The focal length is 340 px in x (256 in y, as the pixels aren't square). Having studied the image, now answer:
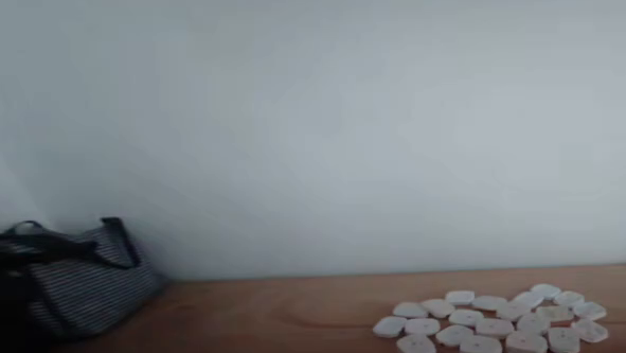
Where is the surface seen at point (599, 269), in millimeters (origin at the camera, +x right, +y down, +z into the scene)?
(479, 192, 470)

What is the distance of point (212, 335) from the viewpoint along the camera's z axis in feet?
1.75

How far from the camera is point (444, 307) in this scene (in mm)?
450

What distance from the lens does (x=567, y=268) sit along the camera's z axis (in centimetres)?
49.6

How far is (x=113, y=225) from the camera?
80.5 cm

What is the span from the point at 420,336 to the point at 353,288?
0.22 m

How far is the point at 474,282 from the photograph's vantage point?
20.20 inches

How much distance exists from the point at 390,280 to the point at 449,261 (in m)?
0.12

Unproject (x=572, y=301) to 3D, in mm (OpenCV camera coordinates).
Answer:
(342, 220, 378)

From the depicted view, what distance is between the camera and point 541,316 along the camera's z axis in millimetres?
355

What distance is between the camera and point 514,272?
532mm

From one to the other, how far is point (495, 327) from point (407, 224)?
1.110ft

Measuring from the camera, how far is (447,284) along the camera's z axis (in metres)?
0.53

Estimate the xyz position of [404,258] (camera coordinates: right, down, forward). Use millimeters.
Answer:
(142, 188, 639)

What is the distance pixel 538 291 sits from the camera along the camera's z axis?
426 mm
